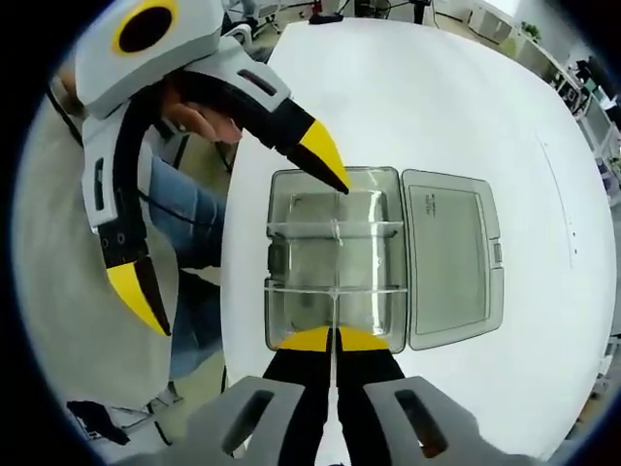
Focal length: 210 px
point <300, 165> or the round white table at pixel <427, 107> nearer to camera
Point <300, 165> is closer to the camera.

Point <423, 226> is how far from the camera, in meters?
I'd estimate 0.181m.

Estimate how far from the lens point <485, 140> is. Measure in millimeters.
The camera is 218mm from point <485, 140>.

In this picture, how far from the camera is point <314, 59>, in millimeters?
Looks like 286mm.

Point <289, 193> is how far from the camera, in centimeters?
21.9cm, roughly.

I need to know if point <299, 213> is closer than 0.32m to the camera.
yes

